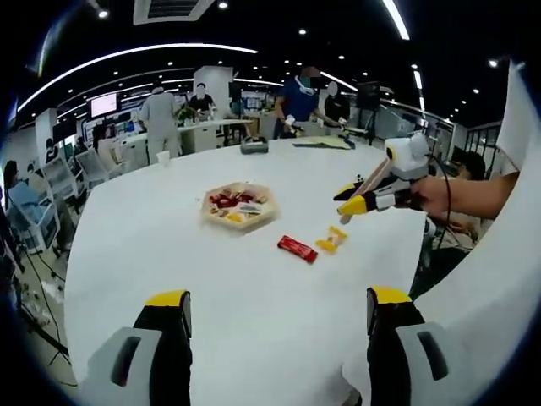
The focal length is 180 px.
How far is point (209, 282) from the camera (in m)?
0.29
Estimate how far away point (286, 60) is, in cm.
411.7
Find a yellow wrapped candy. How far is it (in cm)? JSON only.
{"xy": [330, 239], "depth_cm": 38.0}
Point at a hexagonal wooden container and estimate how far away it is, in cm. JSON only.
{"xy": [239, 205], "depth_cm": 47.6}
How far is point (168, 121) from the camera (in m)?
1.71
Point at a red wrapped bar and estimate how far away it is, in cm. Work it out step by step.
Position in the image: (296, 249)
Opposite edges: (281, 240), (316, 258)
Apparent span = √((316 − 281)² + (258 − 240)²) = 39 px
Actual span ≈ 8.4 cm
Depth = focal length × actual span ÷ apparent span = 180 × 8.4 ÷ 39 = 38.8 cm
